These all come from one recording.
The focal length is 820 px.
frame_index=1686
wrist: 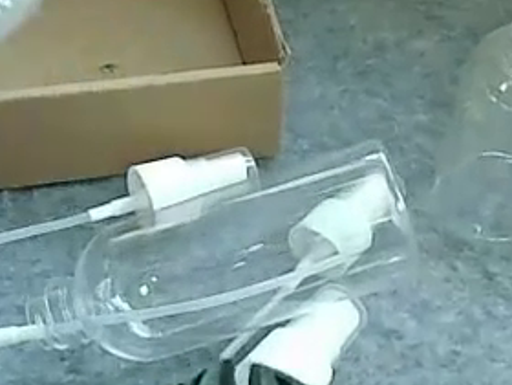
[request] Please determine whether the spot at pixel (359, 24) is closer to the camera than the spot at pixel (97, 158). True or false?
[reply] False.
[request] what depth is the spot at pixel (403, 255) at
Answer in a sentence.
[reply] I'd say 11 in.
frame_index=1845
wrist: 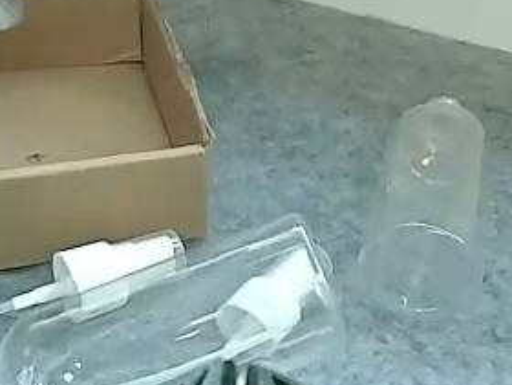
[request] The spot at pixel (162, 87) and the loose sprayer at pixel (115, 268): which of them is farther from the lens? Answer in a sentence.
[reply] The spot at pixel (162, 87) is the more distant one.
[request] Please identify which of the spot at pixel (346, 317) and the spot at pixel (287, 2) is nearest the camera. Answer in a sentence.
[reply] The spot at pixel (346, 317) is nearer the lens.
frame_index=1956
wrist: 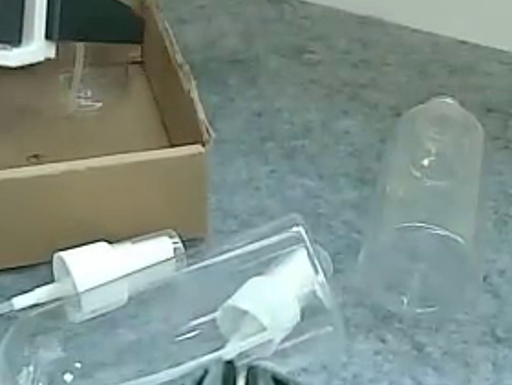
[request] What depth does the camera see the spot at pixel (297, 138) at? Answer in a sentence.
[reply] The camera is 14 in from the spot at pixel (297, 138).
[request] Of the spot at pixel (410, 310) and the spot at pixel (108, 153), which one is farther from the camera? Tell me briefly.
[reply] The spot at pixel (108, 153).
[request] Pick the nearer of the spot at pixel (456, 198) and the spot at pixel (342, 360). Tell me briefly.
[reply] The spot at pixel (342, 360), it seems.
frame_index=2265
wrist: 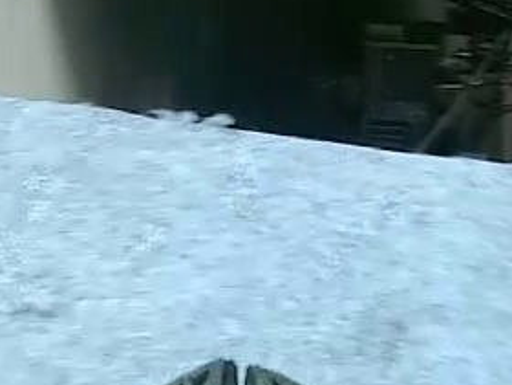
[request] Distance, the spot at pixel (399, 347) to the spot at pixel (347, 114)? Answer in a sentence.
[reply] It comes to 58 in.
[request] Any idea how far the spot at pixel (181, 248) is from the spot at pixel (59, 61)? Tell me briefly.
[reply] Estimated: 33 in.
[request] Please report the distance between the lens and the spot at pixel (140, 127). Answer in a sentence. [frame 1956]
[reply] I'd say 14 in.
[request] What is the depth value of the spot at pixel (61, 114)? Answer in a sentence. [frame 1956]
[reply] It's roughly 15 in from the lens.
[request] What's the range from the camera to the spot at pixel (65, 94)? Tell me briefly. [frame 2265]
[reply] 45 in or so.
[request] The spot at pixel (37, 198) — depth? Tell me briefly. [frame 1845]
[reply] 11 in from the camera.
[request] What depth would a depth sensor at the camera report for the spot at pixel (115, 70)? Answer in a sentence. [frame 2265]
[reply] I'd estimate 50 in.
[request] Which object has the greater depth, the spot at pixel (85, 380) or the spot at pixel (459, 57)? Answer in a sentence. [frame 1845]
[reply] I'd go with the spot at pixel (459, 57).
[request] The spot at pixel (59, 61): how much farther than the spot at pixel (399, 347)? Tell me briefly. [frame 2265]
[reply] Estimated 32 in.
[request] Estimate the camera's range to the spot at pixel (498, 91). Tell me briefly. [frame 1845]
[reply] 16 in, roughly.
